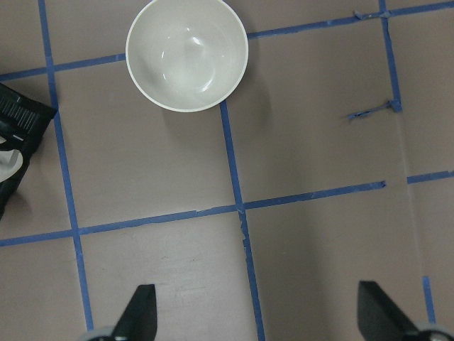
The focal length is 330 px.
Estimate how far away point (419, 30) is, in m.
0.453
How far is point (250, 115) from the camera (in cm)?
46.6
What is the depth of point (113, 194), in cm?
47.6
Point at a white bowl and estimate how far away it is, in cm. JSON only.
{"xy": [187, 53], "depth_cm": 45.9}
